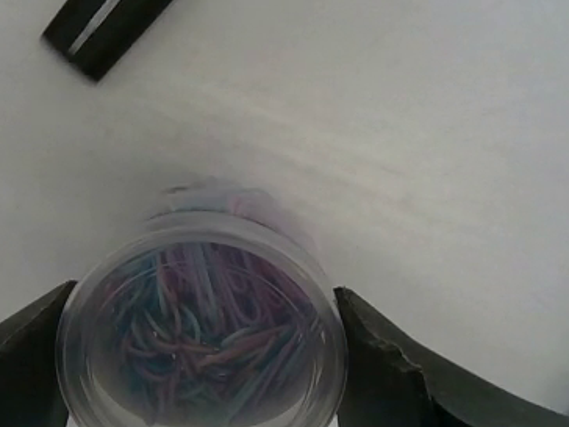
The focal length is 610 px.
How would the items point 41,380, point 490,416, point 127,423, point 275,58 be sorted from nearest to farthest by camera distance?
point 490,416 → point 41,380 → point 127,423 → point 275,58

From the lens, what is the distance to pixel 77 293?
13.1cm

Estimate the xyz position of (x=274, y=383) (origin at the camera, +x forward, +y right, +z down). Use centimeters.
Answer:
(14.0, -0.2, 3.9)

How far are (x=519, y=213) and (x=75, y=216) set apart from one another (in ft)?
0.53

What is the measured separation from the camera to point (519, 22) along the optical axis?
228 mm

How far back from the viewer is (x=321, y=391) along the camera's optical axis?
0.14 m

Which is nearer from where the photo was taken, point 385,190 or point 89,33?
point 89,33

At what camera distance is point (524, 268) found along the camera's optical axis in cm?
23.6

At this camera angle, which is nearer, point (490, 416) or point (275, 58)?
point (490, 416)

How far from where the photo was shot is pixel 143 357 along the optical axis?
137mm

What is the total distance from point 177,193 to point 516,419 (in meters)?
0.16

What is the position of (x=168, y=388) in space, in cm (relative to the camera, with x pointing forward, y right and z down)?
(13.7, -2.7, 4.0)

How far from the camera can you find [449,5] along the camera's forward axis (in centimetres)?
22.4

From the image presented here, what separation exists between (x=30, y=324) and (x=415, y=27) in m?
0.17

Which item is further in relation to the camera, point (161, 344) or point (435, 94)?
point (435, 94)

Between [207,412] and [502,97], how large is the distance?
15.8cm

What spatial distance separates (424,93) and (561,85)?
0.05 metres

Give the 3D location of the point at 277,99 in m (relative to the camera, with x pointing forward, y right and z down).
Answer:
(0.219, -0.003, -0.040)

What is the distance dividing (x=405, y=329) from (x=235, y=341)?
11.0 cm

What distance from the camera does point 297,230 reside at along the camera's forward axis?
8.81 inches

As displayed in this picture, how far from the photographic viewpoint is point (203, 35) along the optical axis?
214 millimetres

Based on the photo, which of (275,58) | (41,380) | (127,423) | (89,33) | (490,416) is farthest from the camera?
(275,58)

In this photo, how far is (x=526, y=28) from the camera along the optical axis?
0.23m
